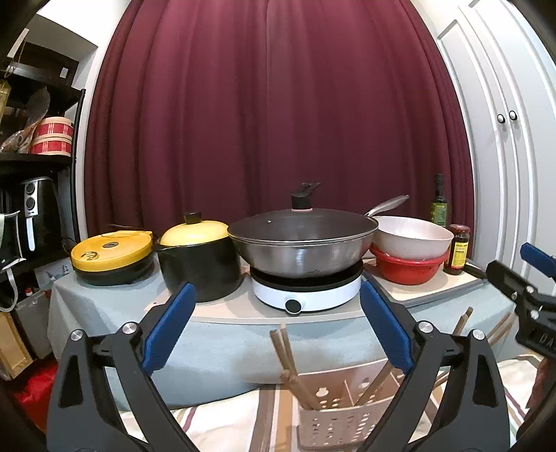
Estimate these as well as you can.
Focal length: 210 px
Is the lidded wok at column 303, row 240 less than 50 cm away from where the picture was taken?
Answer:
yes
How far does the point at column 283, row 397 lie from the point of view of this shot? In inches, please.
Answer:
11.4 in.
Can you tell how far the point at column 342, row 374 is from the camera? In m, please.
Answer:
0.205 m or so.
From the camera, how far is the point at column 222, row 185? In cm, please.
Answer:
The depth is 81.2 cm.
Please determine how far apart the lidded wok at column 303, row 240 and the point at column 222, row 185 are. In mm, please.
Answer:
Estimated: 579 mm.
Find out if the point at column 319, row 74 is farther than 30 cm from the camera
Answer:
yes
